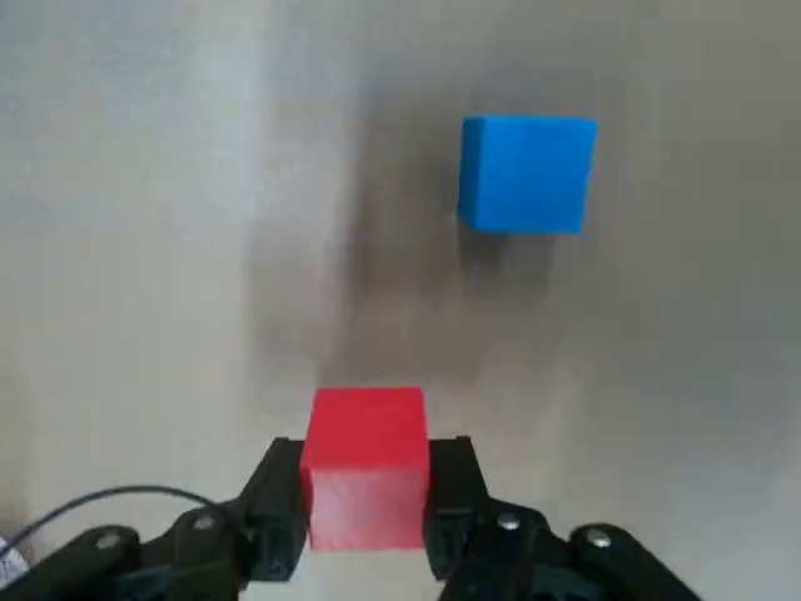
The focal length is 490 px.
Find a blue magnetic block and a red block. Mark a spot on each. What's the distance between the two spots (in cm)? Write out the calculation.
Blue magnetic block: at (523, 180), depth ~ 15.1 cm
Red block: at (366, 450), depth ~ 12.4 cm
Offset across the image ~ 8.9 cm
Depth offset = 15.1 - 12.4 = 2.7 cm
Total distance = sqrt(offset across the image**2 + depth offset**2) = sqrt(8.9**2 + 2.7**2) = 9.3 cm
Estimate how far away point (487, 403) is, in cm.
22.0
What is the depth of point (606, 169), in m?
0.186
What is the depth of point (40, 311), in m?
0.194
